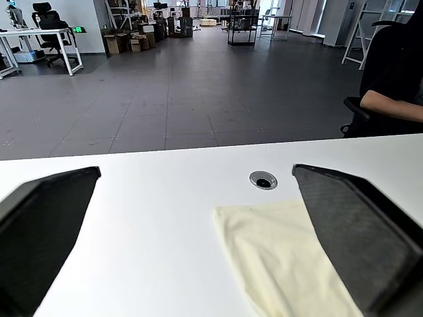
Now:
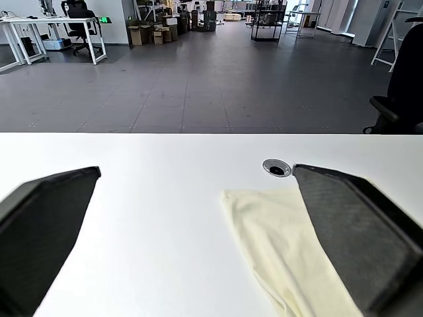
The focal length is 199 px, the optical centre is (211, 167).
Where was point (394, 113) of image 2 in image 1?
[366, 114]
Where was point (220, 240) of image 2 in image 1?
[214, 263]
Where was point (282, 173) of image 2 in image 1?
[269, 185]
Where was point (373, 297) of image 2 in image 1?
on the gripper
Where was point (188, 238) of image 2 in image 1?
[182, 264]
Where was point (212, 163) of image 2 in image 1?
[200, 180]
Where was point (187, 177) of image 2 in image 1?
[176, 198]
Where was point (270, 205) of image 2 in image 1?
[260, 220]
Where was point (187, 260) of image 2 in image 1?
[183, 289]
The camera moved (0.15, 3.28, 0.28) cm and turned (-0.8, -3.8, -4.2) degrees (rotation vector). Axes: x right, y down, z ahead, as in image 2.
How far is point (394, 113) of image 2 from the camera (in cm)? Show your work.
Match in image 1: (366, 114)
Lens distortion: small
Corrected for the turn = (366, 114) rotated by (0.8, 3.8, 4.2) degrees = (393, 121)
Shift in y = 121 − 113 = 8 px, too small to triangulate
Depth by eye ≈ 91.8 cm
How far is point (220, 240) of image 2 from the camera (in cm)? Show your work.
Match in image 1: (214, 263)
Lens distortion: small
Corrected for the turn = (214, 263) rotated by (0.8, 3.8, 4.2) degrees = (220, 260)
Shift in y = 260 − 240 = 20 px
Pixels from centre = 260 − 167 = 93 px
Depth = (focal length × move down − pixels from centre × move ahead) ÷ shift = (199 × 3.28 − 93 × 0.28) ÷ 20 = (652.72 − 26.04) ÷ 20 = 626.68 ÷ 20 = 31.3 cm
